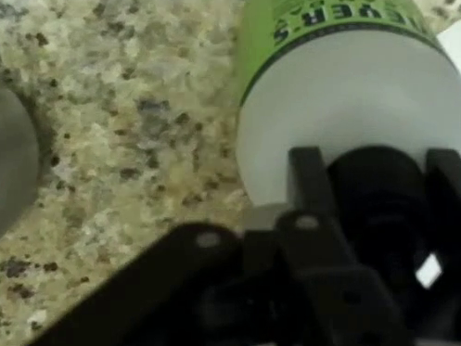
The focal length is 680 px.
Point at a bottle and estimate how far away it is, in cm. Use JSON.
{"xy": [352, 84], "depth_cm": 16.9}
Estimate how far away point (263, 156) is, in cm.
17.6
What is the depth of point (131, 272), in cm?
11.1
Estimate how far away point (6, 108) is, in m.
0.286
